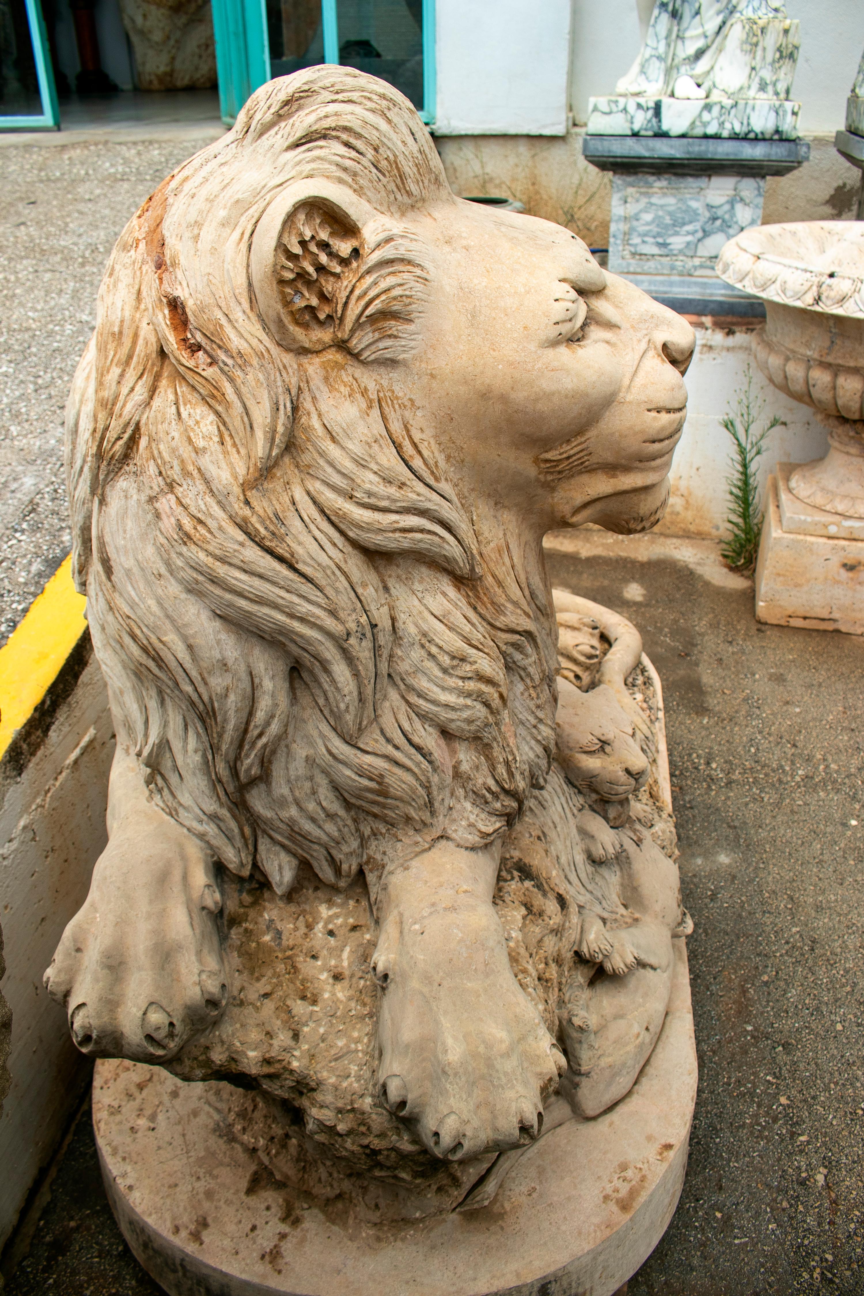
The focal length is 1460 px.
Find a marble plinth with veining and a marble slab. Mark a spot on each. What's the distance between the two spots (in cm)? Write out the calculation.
Marble plinth with veining: pixel (693, 118), depth ~ 332.0 cm
Marble slab: pixel (693, 153), depth ~ 334.1 cm
Gap across the image ~ 7.2 cm
Depth gap = 334.1 - 332.0 = 2.1 cm
Total distance = sqrt(gap across the image**2 + depth gap**2) = sqrt(7.2**2 + 2.1**2) = 7.5 cm
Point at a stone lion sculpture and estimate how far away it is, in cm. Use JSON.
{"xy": [365, 651], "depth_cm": 158.5}
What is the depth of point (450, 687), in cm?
163.1
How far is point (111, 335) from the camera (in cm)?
154.5
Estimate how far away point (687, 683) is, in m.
3.083
